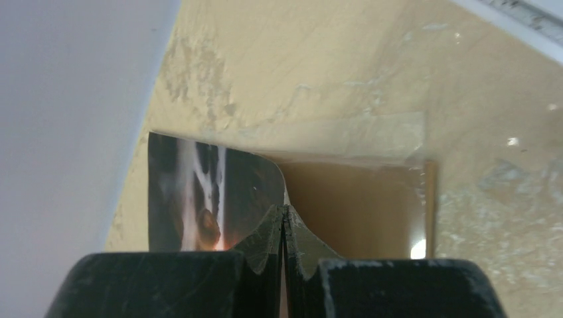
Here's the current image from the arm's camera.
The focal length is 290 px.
Pixel (x=407, y=173) is at a depth of 8 in.
Relative to the camera, pixel (x=432, y=253) sits at a depth of 8 in.
The nearer to the camera, of pixel (x=126, y=181) and pixel (x=70, y=46), is pixel (x=70, y=46).
From the viewpoint of this photo, pixel (x=316, y=143) is 10 in away.
Between pixel (x=407, y=173) and pixel (x=432, y=253), the distance is 2 in.
